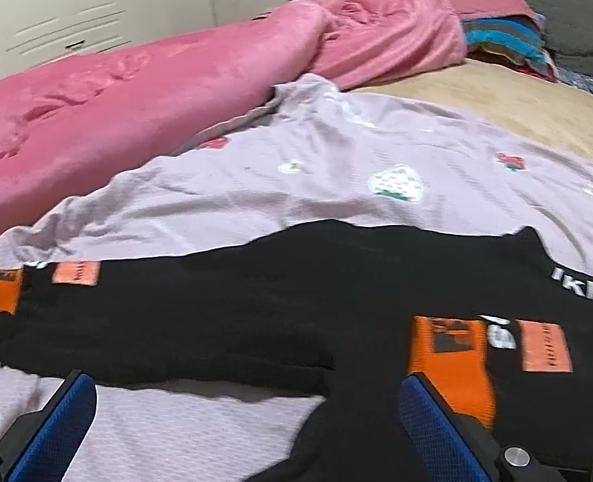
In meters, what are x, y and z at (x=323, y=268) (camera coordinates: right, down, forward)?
(0.021, 0.021, 0.287)

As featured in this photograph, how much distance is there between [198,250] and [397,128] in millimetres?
391

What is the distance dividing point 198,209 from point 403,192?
0.220m

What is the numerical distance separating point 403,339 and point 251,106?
48.7 cm

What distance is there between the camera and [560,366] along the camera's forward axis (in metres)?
0.213

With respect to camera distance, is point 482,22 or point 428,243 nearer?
point 428,243

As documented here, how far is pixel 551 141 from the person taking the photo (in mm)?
639

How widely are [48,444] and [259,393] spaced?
169mm

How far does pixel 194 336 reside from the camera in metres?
0.245

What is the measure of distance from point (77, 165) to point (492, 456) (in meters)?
0.481

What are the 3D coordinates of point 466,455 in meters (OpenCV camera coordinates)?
(0.041, 0.048, 0.070)

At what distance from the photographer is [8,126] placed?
16.88 inches

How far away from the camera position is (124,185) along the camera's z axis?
399 millimetres

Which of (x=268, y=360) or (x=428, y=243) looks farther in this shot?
(x=428, y=243)

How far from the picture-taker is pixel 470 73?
108.6 cm

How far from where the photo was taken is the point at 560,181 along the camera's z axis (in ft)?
1.515

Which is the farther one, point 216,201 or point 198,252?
point 216,201

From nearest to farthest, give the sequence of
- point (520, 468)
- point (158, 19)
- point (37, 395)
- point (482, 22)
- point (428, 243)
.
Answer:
point (520, 468)
point (37, 395)
point (428, 243)
point (482, 22)
point (158, 19)

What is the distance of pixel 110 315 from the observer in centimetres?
26.7

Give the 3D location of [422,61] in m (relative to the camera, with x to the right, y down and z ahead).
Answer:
(0.386, -0.535, 0.992)

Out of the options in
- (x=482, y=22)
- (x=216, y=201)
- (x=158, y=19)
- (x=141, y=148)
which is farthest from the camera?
(x=158, y=19)

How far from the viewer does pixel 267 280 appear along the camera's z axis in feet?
0.939

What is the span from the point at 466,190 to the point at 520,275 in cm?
15.4
